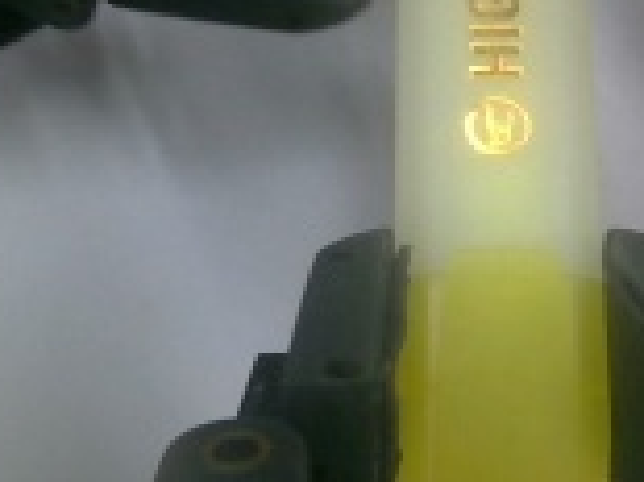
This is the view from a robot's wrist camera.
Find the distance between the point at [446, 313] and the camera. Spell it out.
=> Eight centimetres.
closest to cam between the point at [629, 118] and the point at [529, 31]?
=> The point at [529, 31].
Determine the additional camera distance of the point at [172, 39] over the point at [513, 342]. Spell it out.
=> Eleven centimetres.
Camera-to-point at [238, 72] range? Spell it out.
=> Eighteen centimetres.
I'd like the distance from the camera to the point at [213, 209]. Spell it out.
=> Seventeen centimetres.
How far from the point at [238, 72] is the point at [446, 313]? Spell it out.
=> Eleven centimetres.
